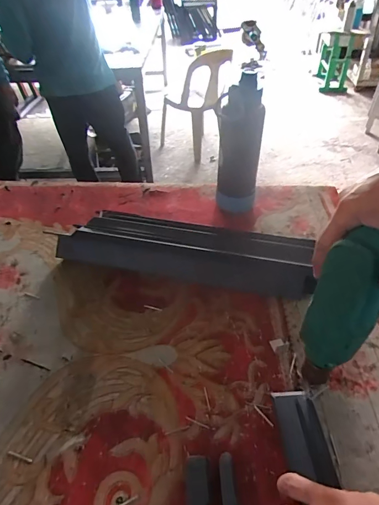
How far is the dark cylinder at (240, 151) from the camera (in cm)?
78.0
